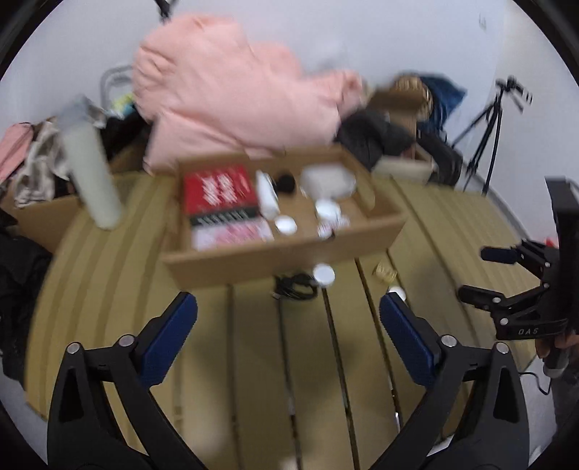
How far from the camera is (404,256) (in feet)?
1.060

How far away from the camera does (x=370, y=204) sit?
363 millimetres

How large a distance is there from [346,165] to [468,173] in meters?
1.061

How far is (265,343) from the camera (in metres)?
0.218

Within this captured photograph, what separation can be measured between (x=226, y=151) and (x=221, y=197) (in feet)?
0.302

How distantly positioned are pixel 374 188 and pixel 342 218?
0.073 m

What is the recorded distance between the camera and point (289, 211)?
0.359 metres

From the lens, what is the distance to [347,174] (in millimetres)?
387

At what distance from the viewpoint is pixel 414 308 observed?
260 mm

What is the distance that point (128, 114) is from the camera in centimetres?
43.8

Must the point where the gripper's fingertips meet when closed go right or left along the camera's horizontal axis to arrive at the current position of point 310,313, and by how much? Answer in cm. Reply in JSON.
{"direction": "right", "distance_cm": 2.7}

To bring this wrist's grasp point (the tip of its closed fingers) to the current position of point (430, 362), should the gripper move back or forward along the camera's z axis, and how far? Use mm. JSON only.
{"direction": "back", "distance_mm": 72}

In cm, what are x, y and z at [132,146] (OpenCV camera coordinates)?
(-44.1, -23.6, 49.0)

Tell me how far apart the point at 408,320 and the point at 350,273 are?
0.215m

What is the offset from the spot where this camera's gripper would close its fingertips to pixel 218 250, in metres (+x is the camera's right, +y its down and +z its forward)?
(-0.069, -0.015, 0.083)

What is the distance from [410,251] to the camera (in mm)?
332

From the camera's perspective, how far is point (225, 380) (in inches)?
7.22

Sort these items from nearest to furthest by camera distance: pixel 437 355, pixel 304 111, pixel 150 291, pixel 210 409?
pixel 437 355
pixel 210 409
pixel 150 291
pixel 304 111

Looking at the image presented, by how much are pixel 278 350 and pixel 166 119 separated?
1.333ft

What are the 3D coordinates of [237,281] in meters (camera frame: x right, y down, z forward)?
(-0.061, 0.063, 0.262)

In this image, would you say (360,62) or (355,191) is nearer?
(355,191)

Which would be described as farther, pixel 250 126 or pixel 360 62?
pixel 360 62

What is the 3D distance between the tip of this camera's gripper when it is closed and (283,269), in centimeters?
14.3

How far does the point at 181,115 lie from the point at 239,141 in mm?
121

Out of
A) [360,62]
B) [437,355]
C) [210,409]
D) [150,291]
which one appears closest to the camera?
[437,355]

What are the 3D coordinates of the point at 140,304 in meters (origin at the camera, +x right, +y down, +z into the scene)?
(-0.183, 0.093, 0.223)

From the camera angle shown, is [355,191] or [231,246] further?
[355,191]
